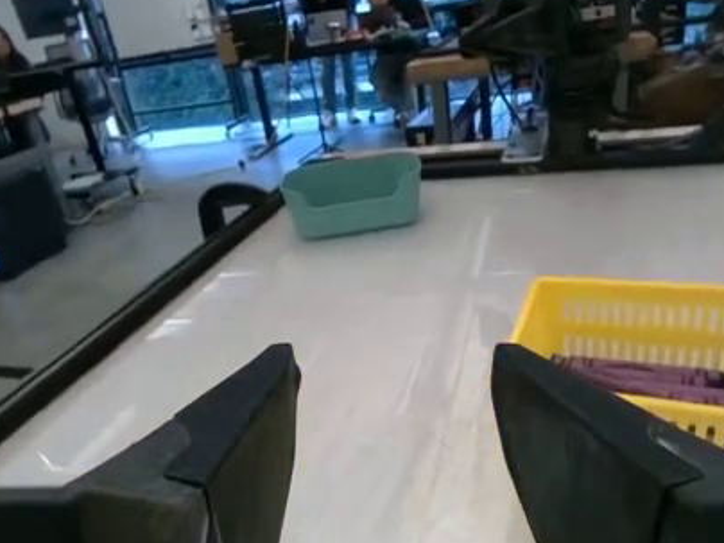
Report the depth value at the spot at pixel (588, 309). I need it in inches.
around 13 inches

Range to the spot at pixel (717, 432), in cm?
around 24 centimeters

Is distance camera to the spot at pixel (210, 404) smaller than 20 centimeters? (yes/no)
yes

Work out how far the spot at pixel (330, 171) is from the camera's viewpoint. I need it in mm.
around 700 millimeters

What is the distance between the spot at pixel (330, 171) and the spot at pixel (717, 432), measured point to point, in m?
around 0.53 meters

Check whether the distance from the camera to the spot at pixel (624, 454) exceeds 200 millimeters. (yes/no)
no

